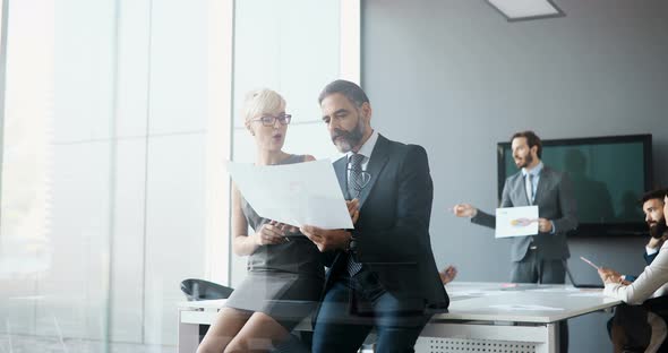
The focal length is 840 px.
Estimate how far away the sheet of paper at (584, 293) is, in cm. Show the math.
Opposite edges: (569, 294), (604, 295)
Actual size ≈ 13.1 cm
Size in the image = √((604 - 569)² + (295 - 294)²) = 35 px
Distance = focal length × actual size / size in the image = 840 × 13.1 / 35 = 314.4 cm
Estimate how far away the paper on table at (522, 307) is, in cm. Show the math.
Opposite edges: (489, 307), (563, 308)
Actual size ≈ 19.6 cm
Size in the image = √((563 - 489)² + (308 - 307)²) = 74 px
Distance = focal length × actual size / size in the image = 840 × 19.6 / 74 = 222.5 cm
